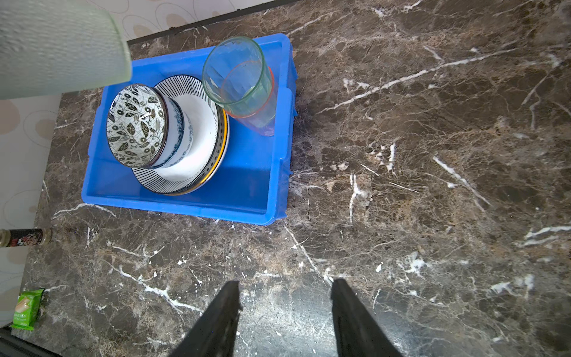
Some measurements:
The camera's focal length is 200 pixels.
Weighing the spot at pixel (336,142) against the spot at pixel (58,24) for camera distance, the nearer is the spot at pixel (58,24).
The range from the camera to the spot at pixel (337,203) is 31.4cm.
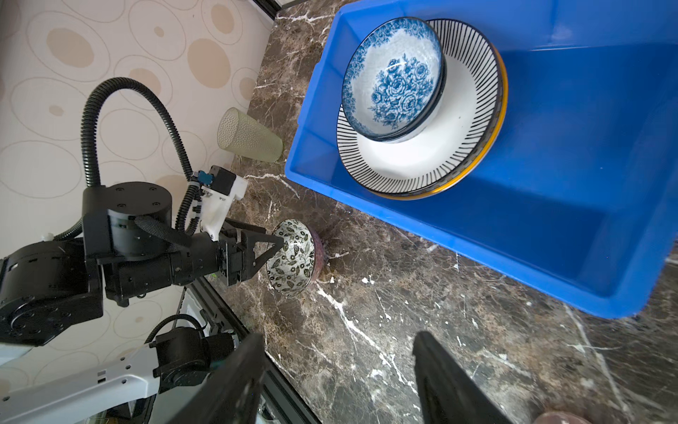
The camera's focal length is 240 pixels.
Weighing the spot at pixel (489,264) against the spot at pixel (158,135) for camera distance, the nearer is the spot at pixel (489,264).
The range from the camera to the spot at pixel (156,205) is 24.4cm.
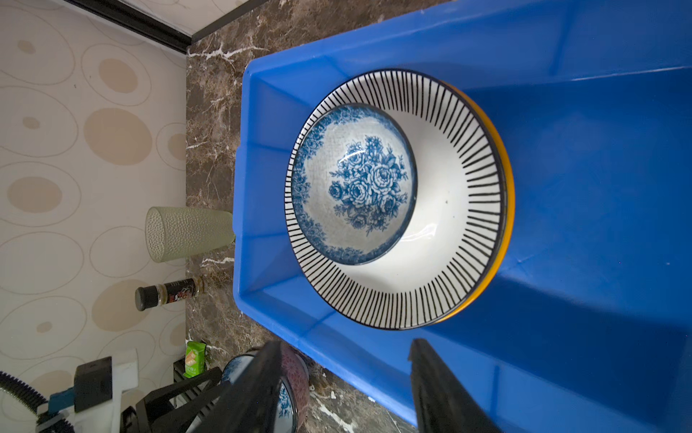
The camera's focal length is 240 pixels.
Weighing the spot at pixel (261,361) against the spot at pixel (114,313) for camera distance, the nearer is the spot at pixel (261,361).
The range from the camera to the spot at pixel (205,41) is 47.6cm.
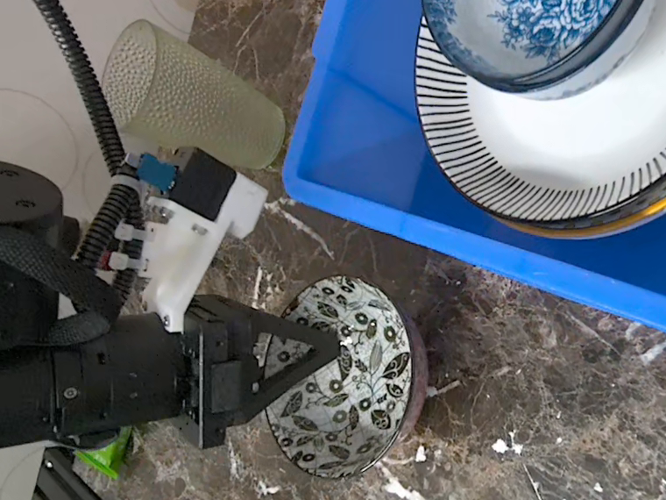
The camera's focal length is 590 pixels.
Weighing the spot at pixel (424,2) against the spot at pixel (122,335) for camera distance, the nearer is the spot at pixel (424,2).
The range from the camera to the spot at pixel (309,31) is 56.5cm.
